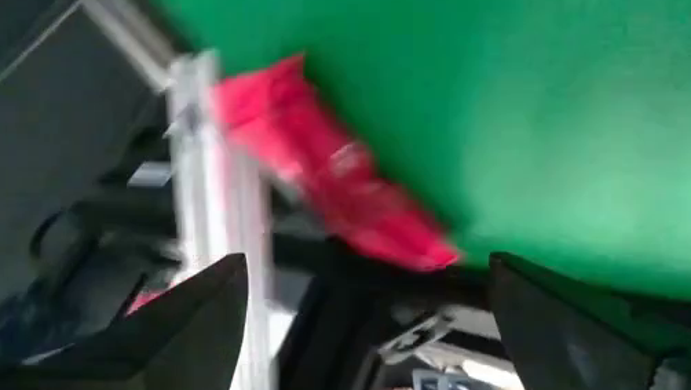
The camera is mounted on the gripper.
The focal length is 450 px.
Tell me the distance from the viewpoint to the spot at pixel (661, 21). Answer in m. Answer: ~0.069 meters
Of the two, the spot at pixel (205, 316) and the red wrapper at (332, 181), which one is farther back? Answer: the red wrapper at (332, 181)
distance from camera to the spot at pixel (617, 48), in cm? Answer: ~7.5 centimeters
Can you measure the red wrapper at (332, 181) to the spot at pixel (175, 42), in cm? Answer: ~5.8 centimeters
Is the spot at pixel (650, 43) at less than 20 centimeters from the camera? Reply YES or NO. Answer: YES
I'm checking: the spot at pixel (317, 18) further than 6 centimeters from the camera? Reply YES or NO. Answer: YES
